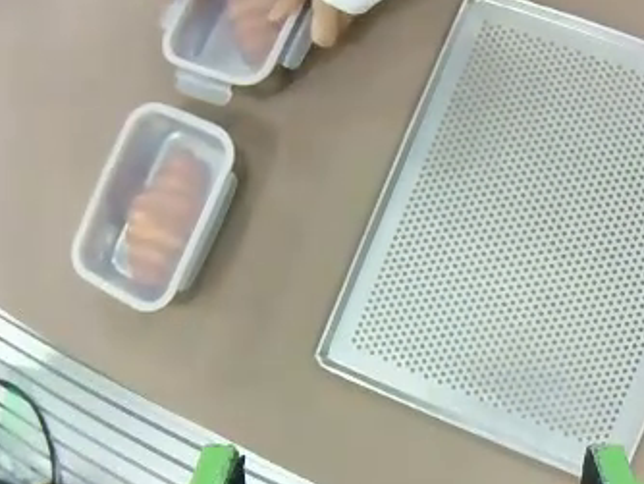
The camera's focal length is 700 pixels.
Query: In three-dimensional space, how far apart are the surface at 26,240 and the surface at 481,253?
[A] 31.8 in
[B] 20.7 in
Result: B
Query: what depth is the surface at 118,232 at
[A] 29.0 in
[B] 56.1 in
[C] 108.6 in
[D] 210.2 in
Result: A
Query: the depth at the surface at 342,274?
[A] 26.5 in
[B] 13.1 in
Result: A
Query: please estimate depth for the surface at 481,253
[A] 11.9 in
[B] 25.0 in
Result: B
Query: What distance is the surface at 26,240 from the camera at?
[A] 31.1 in
[B] 68.4 in
[C] 14.1 in
Result: A
